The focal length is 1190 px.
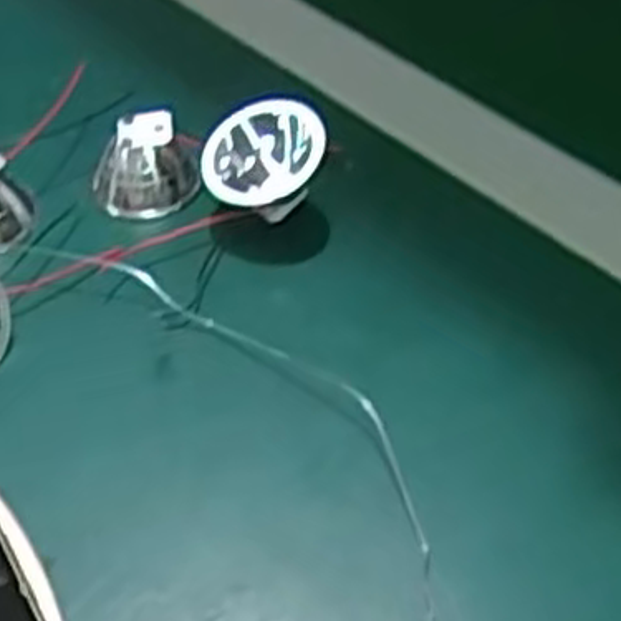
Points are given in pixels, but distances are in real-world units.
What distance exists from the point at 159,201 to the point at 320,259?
7.0 cm

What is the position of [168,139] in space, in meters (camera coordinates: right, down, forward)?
(-0.053, -0.064, 0.440)

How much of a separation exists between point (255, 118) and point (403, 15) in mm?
265

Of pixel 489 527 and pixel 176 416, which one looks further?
pixel 176 416

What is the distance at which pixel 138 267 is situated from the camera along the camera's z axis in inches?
16.52

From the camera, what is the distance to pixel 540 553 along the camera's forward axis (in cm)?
34.1

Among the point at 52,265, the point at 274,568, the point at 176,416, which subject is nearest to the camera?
the point at 274,568

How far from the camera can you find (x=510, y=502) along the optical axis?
1.150ft

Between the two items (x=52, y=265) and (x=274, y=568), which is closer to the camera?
(x=274, y=568)

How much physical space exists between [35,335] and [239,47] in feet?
0.584

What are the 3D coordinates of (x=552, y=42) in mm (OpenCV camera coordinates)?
(135, -151, 680)

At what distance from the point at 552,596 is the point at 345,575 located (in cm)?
5.6

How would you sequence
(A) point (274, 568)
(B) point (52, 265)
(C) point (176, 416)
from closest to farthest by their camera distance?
(A) point (274, 568) < (C) point (176, 416) < (B) point (52, 265)

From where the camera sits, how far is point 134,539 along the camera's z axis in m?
0.345

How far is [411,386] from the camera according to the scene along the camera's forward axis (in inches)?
15.07

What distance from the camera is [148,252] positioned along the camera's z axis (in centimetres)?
42.3

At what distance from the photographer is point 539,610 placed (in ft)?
1.075

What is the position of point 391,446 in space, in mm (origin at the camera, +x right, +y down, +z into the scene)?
(25, 41, 366)

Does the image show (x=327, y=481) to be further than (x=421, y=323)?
No

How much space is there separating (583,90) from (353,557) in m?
0.432

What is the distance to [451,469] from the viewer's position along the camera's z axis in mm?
359

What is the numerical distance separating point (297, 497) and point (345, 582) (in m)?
0.030

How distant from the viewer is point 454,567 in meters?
0.336
